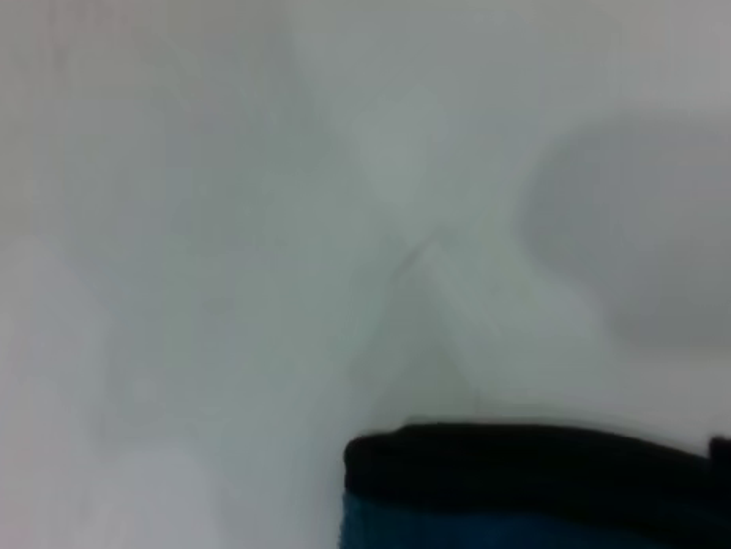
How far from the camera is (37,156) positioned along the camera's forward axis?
0.193 metres

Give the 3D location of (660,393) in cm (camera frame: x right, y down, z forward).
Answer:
(5.9, 2.4, 19.4)

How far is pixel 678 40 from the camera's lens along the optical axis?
20.2cm

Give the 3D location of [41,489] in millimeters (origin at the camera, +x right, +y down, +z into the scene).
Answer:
(-65, 43, 189)

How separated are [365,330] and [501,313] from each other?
0.028m

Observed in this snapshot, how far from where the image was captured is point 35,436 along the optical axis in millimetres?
190

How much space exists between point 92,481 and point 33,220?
2.12 inches

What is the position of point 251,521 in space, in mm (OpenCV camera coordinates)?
(-23, 50, 190)

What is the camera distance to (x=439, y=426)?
0.192 metres

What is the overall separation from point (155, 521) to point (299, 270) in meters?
0.058

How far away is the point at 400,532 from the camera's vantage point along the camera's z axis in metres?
0.189

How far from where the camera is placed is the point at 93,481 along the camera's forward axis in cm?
19.0

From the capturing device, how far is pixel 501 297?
19.4 centimetres

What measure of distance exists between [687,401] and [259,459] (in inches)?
3.43

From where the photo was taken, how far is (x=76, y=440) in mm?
190

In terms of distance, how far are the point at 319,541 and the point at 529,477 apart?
44mm

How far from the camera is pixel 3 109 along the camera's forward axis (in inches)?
7.62

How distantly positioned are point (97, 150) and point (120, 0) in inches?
1.21
